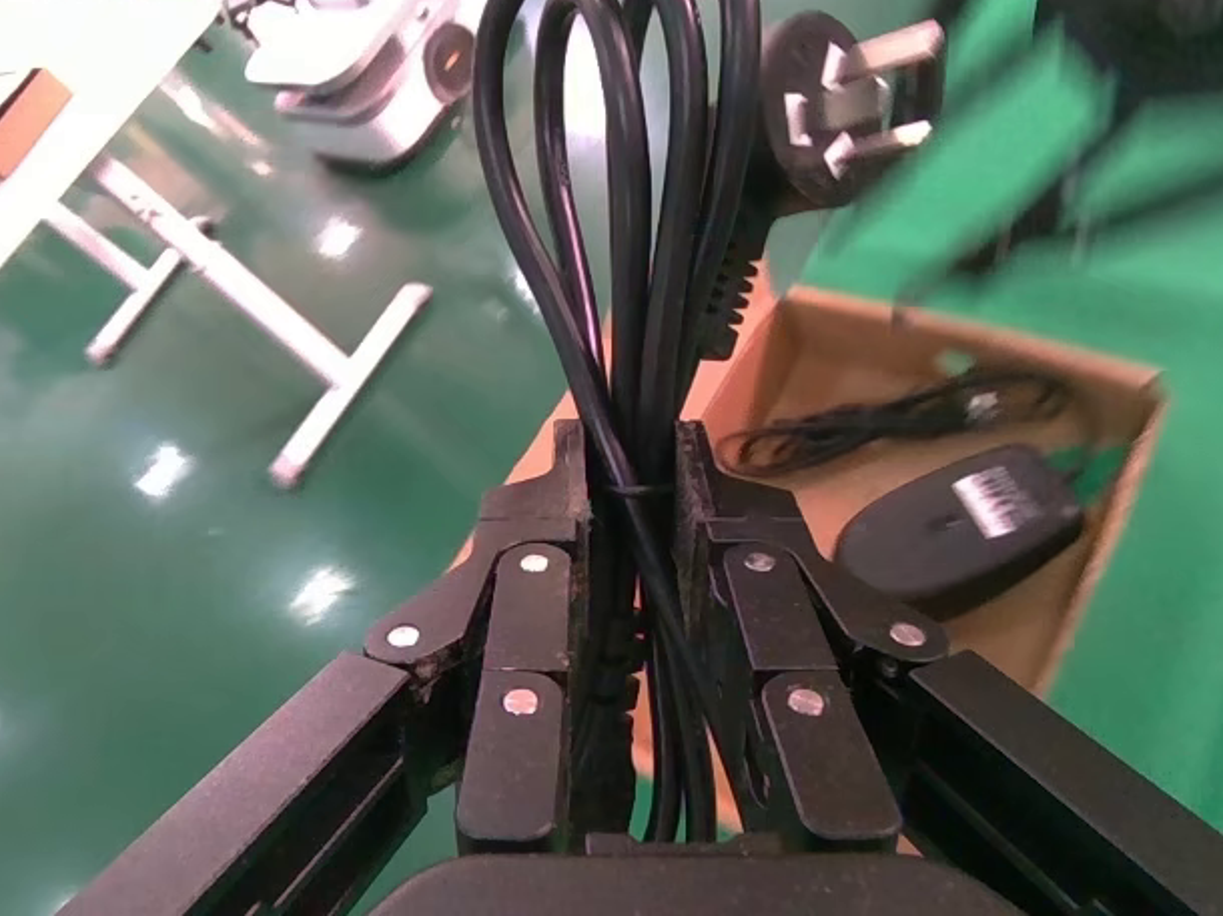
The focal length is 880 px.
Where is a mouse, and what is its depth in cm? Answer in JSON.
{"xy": [961, 524], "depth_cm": 35.1}
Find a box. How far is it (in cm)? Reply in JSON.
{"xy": [1109, 516], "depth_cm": 34.5}
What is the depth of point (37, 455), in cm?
216.2
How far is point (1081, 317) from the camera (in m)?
0.429
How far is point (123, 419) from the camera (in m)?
2.095
